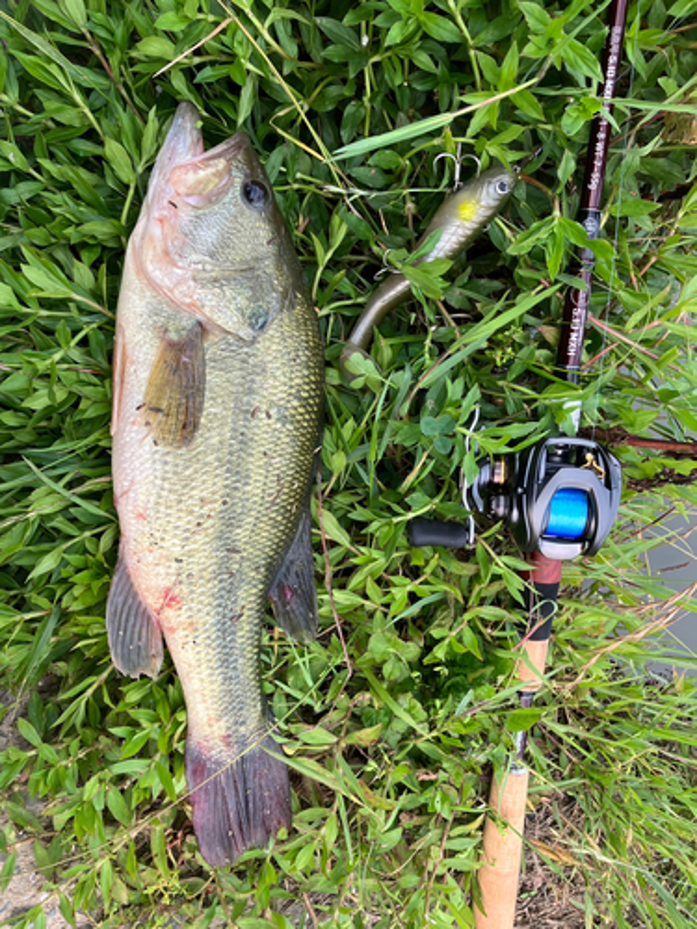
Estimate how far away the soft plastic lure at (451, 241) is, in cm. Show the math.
Opposite edges: (512, 168), (341, 367)
Physical size ≈ 17.0 cm
Size in the image = √((512 − 341)² + (367 − 168)²) = 262 px
Focal length ≈ 690 px
Depth = focal length × physical size ÷ size in the image = 690 × 17.0 ÷ 262 = 44.8 cm
